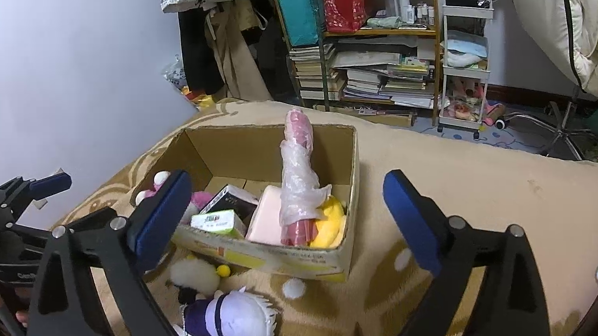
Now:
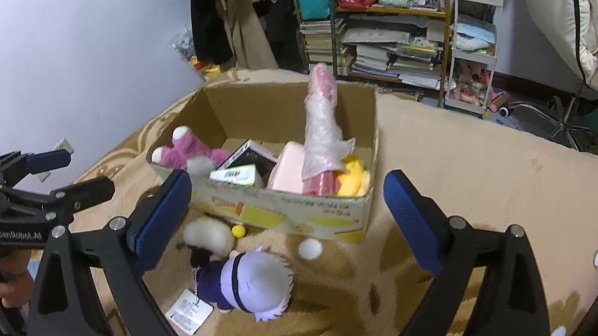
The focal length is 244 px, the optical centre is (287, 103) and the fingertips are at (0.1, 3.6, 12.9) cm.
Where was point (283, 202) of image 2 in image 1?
[258, 250]
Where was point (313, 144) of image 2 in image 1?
[287, 193]
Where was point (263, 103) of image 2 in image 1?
[244, 144]
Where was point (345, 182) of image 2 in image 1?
[322, 229]
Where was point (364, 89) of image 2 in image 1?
[343, 129]
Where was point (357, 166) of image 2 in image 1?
[336, 210]
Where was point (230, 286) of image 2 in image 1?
[213, 325]
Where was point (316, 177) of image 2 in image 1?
[292, 225]
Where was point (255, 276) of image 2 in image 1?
[238, 316]
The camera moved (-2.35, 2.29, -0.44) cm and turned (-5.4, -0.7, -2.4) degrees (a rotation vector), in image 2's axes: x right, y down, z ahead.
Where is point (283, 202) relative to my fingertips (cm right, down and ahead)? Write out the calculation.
Match in image 1: (258, 250)
Lens distortion: too large to triangulate
Estimated depth ≈ 19.4 cm
Right of the camera ≈ -0.4 cm
Down from the camera ≈ 8.3 cm
From the fingertips = (right, down, depth) - fingertips = (-0.4, 8.3, 19.4) - (0.1, 3.6, 12.9) = (-0.5, 4.7, 6.5) cm
Would the fingertips close on that exact spot? no
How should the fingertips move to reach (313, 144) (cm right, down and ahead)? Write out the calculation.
Match in image 1: (287, 193)
Lens distortion: small
Without the rotation = (287, 193) rotated by (5.4, 0.7, 2.4) degrees = (287, 168)
Shift in x = 287 - 313 = -26 px
Pixels from centre = 287 - 287 = 0 px
Depth = (focal length * move right - pixels from centre * move ahead) / shift = (244 * (-2.35) - 0 * (-0.44)) / (-26) = (-573.4 - 0) / (-26) = -573.4 / (-26) = 22.1 cm
Right of the camera = (x - centre x) * depth / focal length = (313 - 287) * 22.1 / 244 = 2.4 cm
Down from the camera = (y - centre y) * depth / focal length = (144 - 103) * 22.1 / 244 = 3.7 cm
From the fingertips = (right, down, depth) - fingertips = (2.4, 3.7, 22.1) - (0.1, 3.6, 12.9) = (2.3, 0.1, 9.2) cm
Would the fingertips close on that exact spot? no
